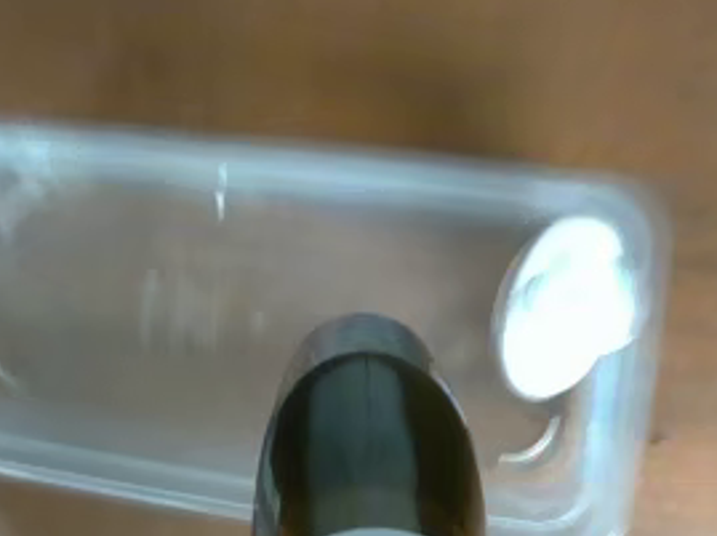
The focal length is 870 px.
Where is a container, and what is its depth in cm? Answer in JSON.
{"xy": [83, 278], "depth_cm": 42.3}
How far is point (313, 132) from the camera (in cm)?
39.7
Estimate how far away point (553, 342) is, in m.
0.28
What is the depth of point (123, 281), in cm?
41.9
